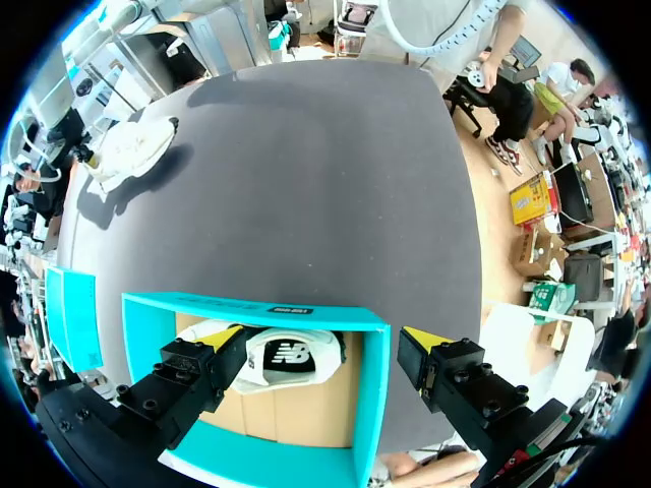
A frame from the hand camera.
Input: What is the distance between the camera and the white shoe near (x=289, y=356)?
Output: Roughly 27.8 centimeters.
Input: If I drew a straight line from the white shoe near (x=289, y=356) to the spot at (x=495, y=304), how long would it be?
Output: My estimate is 95.5 centimeters.
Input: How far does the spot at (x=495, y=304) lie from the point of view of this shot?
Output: I'd estimate 72.7 centimeters.
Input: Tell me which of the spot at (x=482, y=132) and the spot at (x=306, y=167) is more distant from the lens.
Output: The spot at (x=482, y=132) is further away.
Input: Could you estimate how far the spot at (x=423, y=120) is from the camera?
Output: Somewhere near 38.9 centimeters.
